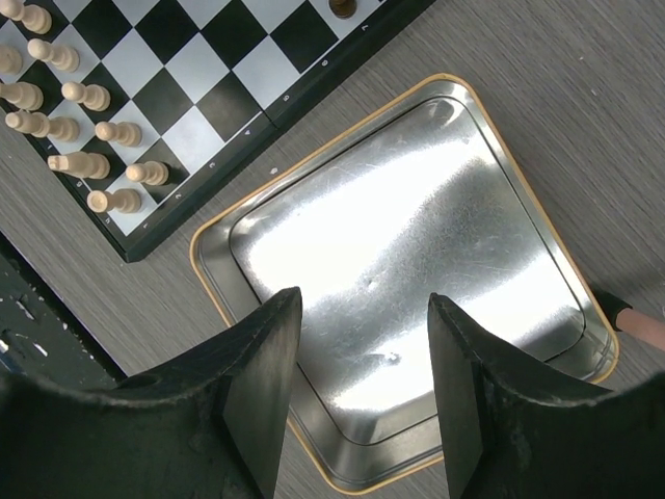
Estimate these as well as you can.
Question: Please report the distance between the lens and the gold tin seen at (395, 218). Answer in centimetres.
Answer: approximately 28.9 cm

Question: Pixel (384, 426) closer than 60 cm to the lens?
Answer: yes

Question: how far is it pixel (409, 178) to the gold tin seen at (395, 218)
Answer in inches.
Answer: approximately 1.1 in

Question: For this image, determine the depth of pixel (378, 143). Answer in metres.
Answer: approximately 0.286 m

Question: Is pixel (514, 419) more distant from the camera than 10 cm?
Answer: no

